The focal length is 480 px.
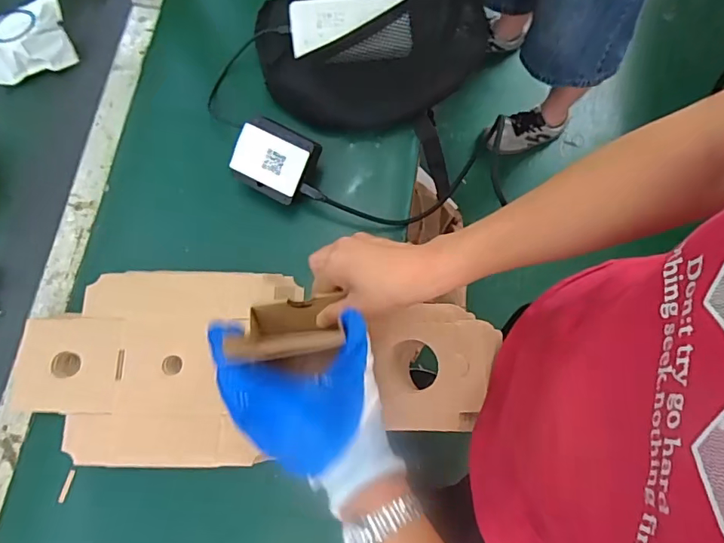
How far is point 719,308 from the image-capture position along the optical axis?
21.2cm

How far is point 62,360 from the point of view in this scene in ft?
1.599

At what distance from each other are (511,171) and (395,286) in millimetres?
1117

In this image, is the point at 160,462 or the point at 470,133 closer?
the point at 160,462

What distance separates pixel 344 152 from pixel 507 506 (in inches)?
15.90

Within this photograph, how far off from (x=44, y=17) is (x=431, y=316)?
1.921 feet

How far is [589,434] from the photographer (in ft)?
0.914

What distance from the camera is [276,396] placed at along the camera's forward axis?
0.341 m

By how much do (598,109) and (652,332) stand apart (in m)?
1.417

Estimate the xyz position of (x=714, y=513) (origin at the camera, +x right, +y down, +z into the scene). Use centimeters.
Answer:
(13.6, 9.3, 18.5)

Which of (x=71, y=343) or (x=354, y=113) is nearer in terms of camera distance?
(x=71, y=343)

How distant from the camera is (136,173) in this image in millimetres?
570

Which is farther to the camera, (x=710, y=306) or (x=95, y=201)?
(x=95, y=201)

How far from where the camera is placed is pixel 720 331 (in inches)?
8.26

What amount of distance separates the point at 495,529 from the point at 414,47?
1.711 feet

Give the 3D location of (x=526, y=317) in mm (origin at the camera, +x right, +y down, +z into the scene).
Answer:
(167, 46, 486)

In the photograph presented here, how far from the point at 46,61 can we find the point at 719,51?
177.8cm

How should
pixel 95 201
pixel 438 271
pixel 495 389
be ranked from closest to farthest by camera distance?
pixel 438 271
pixel 495 389
pixel 95 201

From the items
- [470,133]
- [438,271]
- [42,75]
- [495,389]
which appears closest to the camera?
[438,271]

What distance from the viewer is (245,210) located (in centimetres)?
57.6

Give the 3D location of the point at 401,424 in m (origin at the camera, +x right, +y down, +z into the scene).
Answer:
(0.039, 0.149, 0.465)

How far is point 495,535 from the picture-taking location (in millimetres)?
414

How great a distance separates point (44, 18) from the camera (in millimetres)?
581
